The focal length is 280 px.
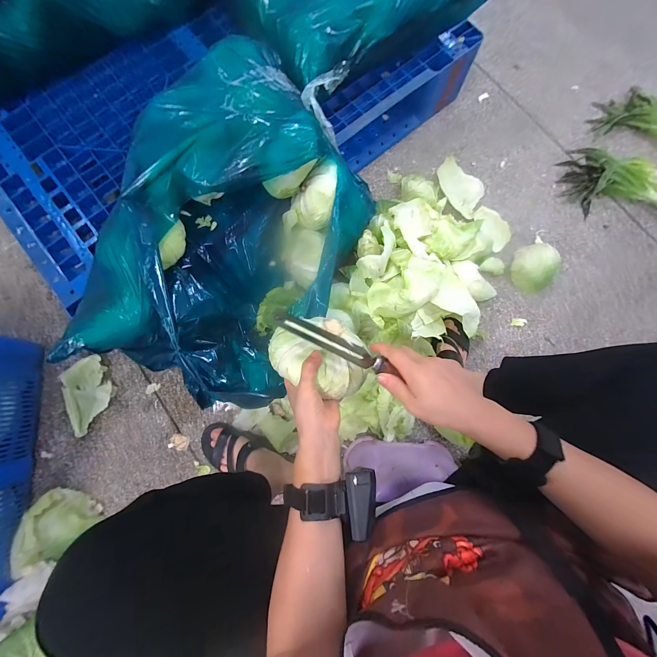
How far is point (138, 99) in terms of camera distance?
0.687m

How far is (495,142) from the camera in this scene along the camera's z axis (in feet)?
2.717

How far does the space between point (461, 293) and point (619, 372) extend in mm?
303

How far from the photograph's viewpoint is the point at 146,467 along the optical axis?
66.9 centimetres

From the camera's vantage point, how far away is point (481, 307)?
0.749 meters

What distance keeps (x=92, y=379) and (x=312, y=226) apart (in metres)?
0.656

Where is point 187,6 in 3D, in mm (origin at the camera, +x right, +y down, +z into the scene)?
(-352, -804, 695)

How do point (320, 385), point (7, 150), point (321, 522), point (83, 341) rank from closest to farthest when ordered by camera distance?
point (321, 522) < point (320, 385) < point (83, 341) < point (7, 150)

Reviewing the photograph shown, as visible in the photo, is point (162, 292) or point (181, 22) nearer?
point (162, 292)

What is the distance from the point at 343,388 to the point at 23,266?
39.05 inches

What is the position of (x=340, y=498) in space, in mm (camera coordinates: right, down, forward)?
(14, 199, 325)

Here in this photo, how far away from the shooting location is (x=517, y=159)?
81.5cm

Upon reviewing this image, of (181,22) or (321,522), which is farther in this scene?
(181,22)

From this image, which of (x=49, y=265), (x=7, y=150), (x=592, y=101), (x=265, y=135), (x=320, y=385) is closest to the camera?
(x=320, y=385)

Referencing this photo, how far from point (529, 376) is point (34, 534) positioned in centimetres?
105.9

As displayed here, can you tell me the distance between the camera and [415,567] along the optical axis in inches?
11.03

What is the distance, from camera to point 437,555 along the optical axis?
0.926 ft

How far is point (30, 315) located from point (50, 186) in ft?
1.113

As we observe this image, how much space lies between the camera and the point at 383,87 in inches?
27.07

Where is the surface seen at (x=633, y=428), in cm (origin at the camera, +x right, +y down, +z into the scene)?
(43.0, 14.1, 39.4)

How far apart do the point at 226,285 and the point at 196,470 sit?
443 millimetres

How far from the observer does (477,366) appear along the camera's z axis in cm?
70.9

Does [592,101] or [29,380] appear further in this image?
[592,101]
